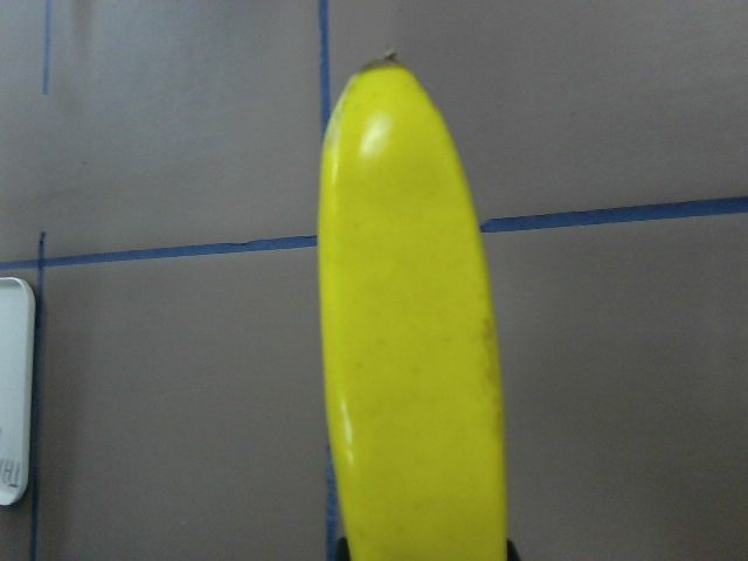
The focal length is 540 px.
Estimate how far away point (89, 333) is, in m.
0.598
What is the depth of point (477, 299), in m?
0.120
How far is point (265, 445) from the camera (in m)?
0.483
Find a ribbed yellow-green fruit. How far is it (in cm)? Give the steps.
Position in the image: (409, 332)
Endpoints: (322, 318), (491, 307)
Size in pixels = √((491 - 322)² + (318 - 307)²) = 169 px
Actual size ≈ 3.8 cm
Depth = focal length · actual size / size in pixels = 540 · 3.8 / 169 = 12.1 cm
